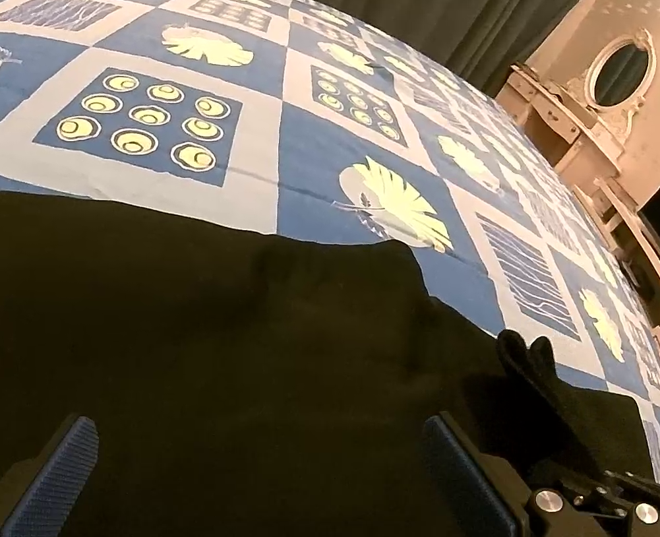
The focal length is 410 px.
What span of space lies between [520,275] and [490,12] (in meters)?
3.053

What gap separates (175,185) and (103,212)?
0.086 metres

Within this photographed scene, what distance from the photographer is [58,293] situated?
139mm

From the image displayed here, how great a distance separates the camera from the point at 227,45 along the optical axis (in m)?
0.504

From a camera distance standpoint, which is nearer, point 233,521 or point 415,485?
point 233,521

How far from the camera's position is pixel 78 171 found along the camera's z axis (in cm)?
22.2

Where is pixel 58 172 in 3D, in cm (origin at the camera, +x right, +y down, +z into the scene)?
(-17.0, -6.7, 21.3)

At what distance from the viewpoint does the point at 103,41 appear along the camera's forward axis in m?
0.368

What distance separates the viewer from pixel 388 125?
565 millimetres

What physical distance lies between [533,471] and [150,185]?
0.986 ft

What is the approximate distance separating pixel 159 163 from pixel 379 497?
25.1 centimetres

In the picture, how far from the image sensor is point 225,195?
273mm

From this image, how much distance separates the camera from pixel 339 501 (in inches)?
6.11

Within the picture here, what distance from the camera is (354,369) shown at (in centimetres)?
20.0

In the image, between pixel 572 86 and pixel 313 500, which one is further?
pixel 572 86

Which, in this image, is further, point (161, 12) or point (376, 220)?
point (161, 12)

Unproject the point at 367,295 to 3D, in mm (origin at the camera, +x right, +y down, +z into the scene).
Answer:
(22, 15, 231)
